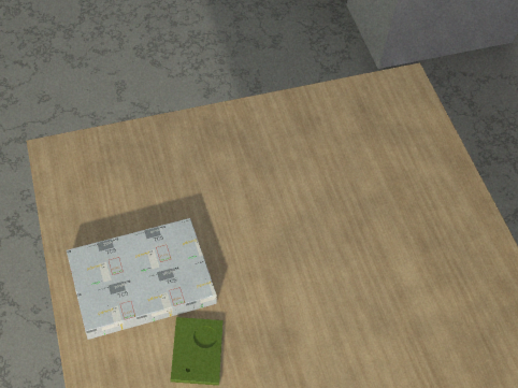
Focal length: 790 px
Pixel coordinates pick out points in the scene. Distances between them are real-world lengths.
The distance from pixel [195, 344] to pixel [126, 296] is 11.1 centimetres.
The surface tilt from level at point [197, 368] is 0 degrees.
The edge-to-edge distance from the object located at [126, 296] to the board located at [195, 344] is 0.6 centimetres.
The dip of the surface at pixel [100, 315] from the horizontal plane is 0 degrees.
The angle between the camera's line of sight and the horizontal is 58 degrees.
